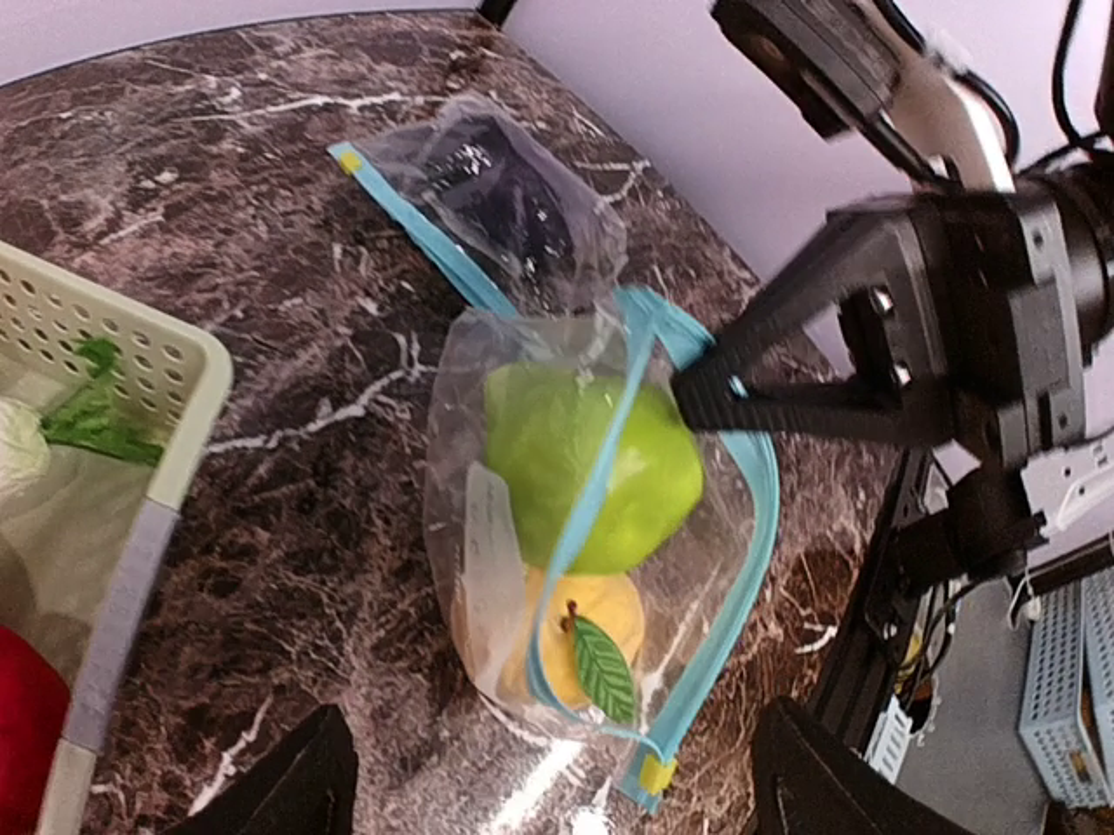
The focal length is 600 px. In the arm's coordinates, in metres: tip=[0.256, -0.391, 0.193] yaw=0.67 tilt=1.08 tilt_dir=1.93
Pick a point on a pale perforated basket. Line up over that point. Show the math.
Pale perforated basket: at (82, 548)
Where the gripper would land: (353, 744)
Error right in the picture ≈ -0.132 m
Error up in the picture ≈ 0.059 m
Picture right, in the arm's axes = (cos(yaw), sin(yaw)) = (cos(0.67), sin(0.67)) = (0.784, 0.621)
Picture up, in the arm's axes = (-sin(yaw), cos(yaw)) = (-0.621, 0.784)
Move = error right · picture right + error up · picture up = -0.132 · (0.784, 0.621) + 0.059 · (-0.621, 0.784) = (-0.140, -0.036) m
Goal = tip + move = (0.256, -0.391) + (-0.140, -0.036) = (0.116, -0.427) m
Length of the move = √((-0.140)² + (-0.036)²) = 0.145 m
Lined up before moving (within 0.02 m)? 0.145 ≥ 0.02, so no
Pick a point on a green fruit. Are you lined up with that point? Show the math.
Green fruit: at (550, 413)
Where the gripper would land: (353, 744)
Error right in the picture ≈ 0.016 m
Error up in the picture ≈ 0.087 m
Picture right, in the arm's axes = (cos(yaw), sin(yaw)) = (cos(0.67), sin(0.67)) = (0.784, 0.621)
Picture up, in the arm's axes = (-sin(yaw), cos(yaw)) = (-0.621, 0.784)
Move = error right · picture right + error up · picture up = 0.016 · (0.784, 0.621) + 0.087 · (-0.621, 0.784) = (-0.041, 0.078) m
Goal = tip + move = (0.256, -0.391) + (-0.041, 0.078) = (0.215, -0.313) m
Length of the move = √((-0.041)² + 0.078²) = 0.088 m
Lined up (within 0.02 m)? 0.088 ≥ 0.02, so no
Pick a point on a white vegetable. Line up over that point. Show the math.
White vegetable: at (25, 453)
Where the gripper would land: (353, 744)
Error right in the picture ≈ -0.160 m
Error up in the picture ≈ 0.080 m
Picture right, in the arm's axes = (cos(yaw), sin(yaw)) = (cos(0.67), sin(0.67)) = (0.784, 0.621)
Picture up, in the arm's axes = (-sin(yaw), cos(yaw)) = (-0.621, 0.784)
Move = error right · picture right + error up · picture up = -0.160 · (0.784, 0.621) + 0.080 · (-0.621, 0.784) = (-0.175, -0.037) m
Goal = tip + move = (0.256, -0.391) + (-0.175, -0.037) = (0.081, -0.428) m
Length of the move = √((-0.175)² + (-0.037)²) = 0.179 m
Lined up before moving (within 0.02 m)? 0.179 ≥ 0.02, so no
